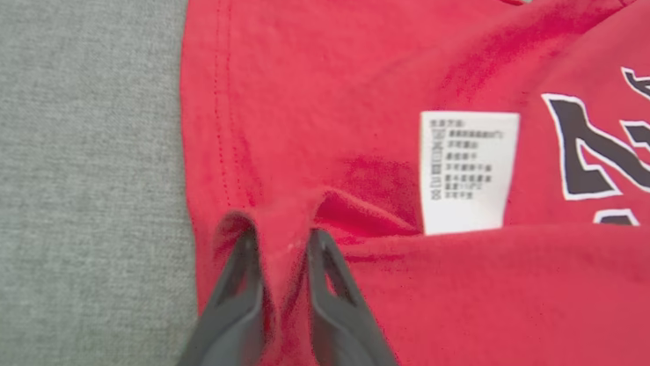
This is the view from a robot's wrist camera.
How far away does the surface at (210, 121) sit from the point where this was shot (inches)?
5.5

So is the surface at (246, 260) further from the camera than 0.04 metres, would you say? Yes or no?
yes

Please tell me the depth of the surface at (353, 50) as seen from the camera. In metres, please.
0.183

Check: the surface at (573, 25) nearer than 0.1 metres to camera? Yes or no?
no

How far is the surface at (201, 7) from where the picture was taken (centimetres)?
17.1

